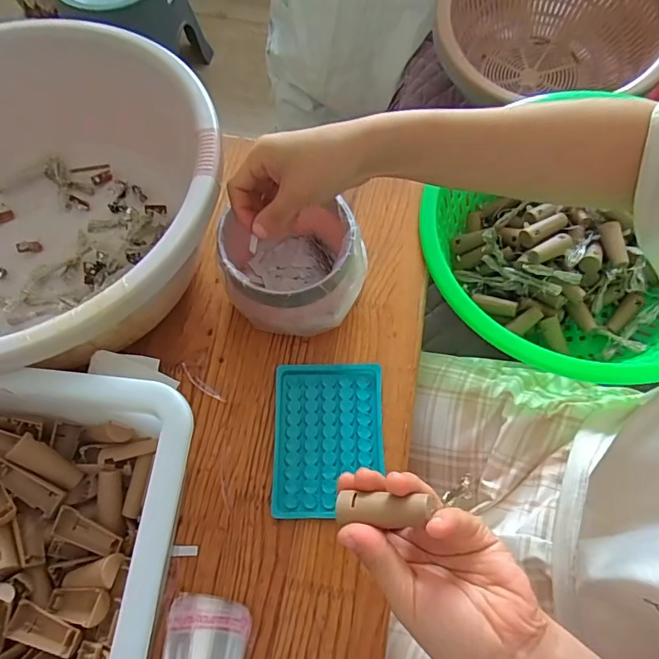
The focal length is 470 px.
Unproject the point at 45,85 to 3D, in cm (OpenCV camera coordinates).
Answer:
(-28.8, -24.5, 48.2)

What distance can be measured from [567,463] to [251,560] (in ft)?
0.911

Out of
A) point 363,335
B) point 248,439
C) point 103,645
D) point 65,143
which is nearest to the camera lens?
point 103,645

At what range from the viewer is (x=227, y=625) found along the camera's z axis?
0.351 m

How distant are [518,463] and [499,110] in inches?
11.46

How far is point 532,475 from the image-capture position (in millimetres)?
419

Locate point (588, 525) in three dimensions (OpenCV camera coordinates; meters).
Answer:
(0.182, 0.138, 0.330)

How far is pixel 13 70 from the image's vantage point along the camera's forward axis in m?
0.474

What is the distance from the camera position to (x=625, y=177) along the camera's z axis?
0.328 m

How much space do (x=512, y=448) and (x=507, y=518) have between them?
2.41 inches

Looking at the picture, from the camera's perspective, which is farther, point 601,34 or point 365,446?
point 601,34

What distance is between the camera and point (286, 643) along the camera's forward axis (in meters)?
0.349

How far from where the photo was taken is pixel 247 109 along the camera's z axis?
4.195 ft

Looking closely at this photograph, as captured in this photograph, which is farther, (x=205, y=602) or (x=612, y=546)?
(x=205, y=602)

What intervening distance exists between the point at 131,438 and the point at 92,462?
0.038 meters

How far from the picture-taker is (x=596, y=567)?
288 millimetres

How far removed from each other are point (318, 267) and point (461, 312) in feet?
0.473

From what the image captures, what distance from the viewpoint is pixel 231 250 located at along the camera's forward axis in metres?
0.469

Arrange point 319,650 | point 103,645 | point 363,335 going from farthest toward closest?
point 363,335, point 319,650, point 103,645

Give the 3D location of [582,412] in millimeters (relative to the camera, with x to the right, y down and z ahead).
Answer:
(231, 76, 433)

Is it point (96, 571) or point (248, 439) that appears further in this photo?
point (248, 439)

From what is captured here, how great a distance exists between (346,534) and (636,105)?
329 millimetres

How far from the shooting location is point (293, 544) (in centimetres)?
37.8
